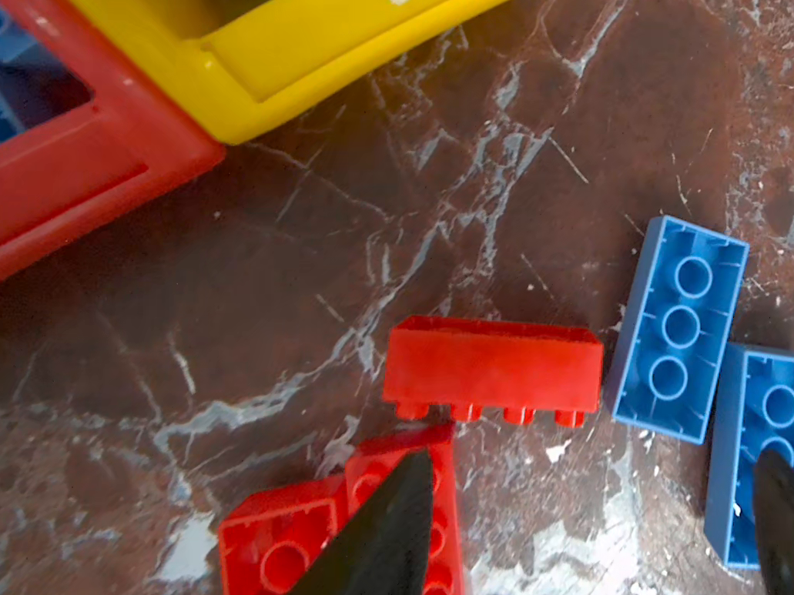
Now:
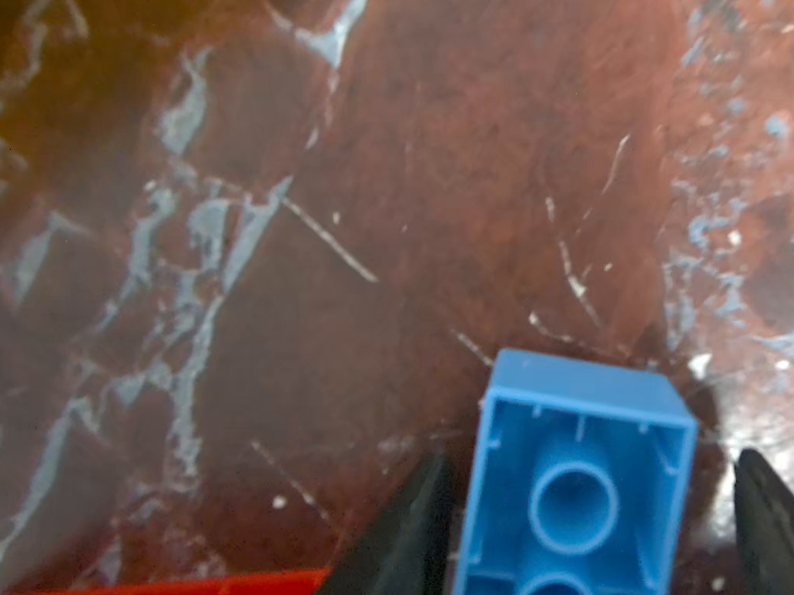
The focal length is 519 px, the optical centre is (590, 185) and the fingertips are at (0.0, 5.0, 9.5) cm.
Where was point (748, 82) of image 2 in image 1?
[770, 110]
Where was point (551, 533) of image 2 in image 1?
[682, 287]
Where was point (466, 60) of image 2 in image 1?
[639, 83]
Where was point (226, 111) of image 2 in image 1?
[527, 92]
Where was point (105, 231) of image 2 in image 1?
[464, 141]
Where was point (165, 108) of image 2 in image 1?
[499, 86]
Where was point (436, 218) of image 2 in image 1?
[618, 156]
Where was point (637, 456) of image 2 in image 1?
[719, 263]
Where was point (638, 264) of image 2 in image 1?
[713, 191]
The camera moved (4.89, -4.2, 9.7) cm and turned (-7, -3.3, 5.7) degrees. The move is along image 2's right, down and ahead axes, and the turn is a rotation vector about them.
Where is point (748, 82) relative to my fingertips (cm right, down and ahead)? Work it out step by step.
Same point in image 1: (770, 110)
Lens distortion: small
Corrected for the turn = (770, 110) rotated by (7, 3.3, -5.7) degrees = (798, 21)
Parallax in y = 21 - 82 = -61 px
Pixels from centre = 21 - 185 = -164 px
Depth = (focal length * move down - pixels from centre * move ahead) / parallax = (519 * (-4.2) - (-164) * 9.7) / (-61) = (-2179.8 - (-1590.8)) / (-61) = -589 / (-61) = 9.7 cm
Right of the camera = (x - centre x) * depth / focal length = (748 - 590) * 9.7 / 519 = 3.0 cm
Down from the camera = (y - centre y) * depth / focal length = (82 - 185) * 9.7 / 519 = -1.9 cm
Offset = (right, down, depth) - fingertips = (3.0, -1.9, 9.7) - (0.0, 5.0, 9.5) = (3.0, -6.9, 0.2) cm
Between the fingers? no
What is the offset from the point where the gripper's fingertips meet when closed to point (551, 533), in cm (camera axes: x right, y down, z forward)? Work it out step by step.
Same point in image 1: (682, 287)
Lens distortion: small
Corrected for the turn = (682, 287) rotated by (7, 3.3, -5.7) degrees = (718, 212)
Parallax in y = 212 - 533 = -321 px
Pixels from centre = 212 - 185 = 27 px
Depth = (focal length * move down - pixels from centre * move ahead) / parallax = (519 * (-4.2) - 27 * 9.7) / (-321) = (-2179.8 - 261.9) / (-321) = -2441.7 / (-321) = 7.6 cm
Right of the camera: about -0.6 cm
Down from the camera: about 4.8 cm
Offset = (right, down, depth) - fingertips = (-0.6, 4.8, 7.6) - (0.0, 5.0, 9.5) = (-0.6, -0.2, -1.9) cm
Between the fingers? maybe
